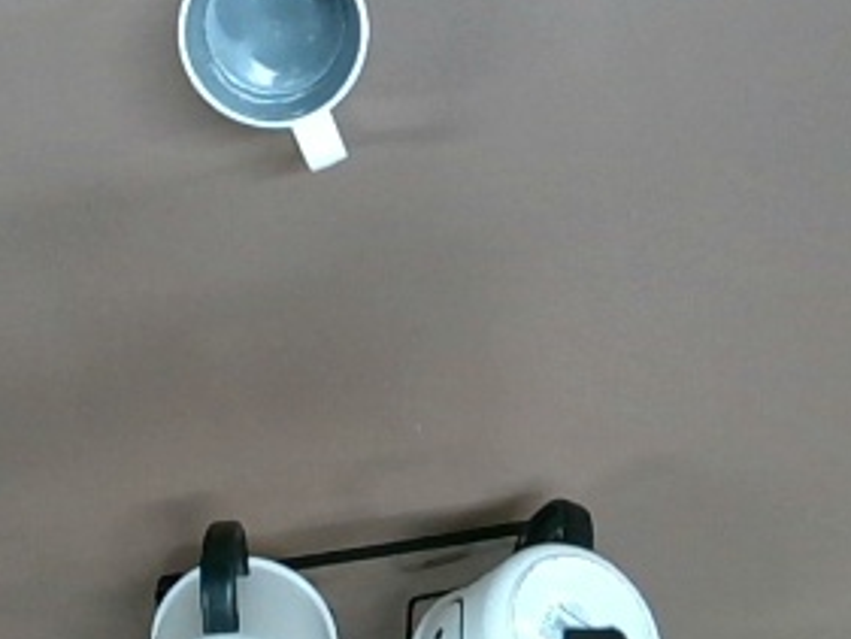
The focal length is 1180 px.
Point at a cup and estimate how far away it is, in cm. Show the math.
Location: (271, 10)
Opposite edges: (179, 28), (361, 63)
Size in pixels = √((361 - 179)² + (63 - 28)²) = 185 px
Real size ≈ 8.5 cm
Distance from the camera = focal length × real size / size in pixels = 1180 × 8.5 / 185 = 54.2 cm
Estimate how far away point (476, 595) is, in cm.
53.6
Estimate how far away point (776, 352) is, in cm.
63.3
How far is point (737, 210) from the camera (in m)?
0.618
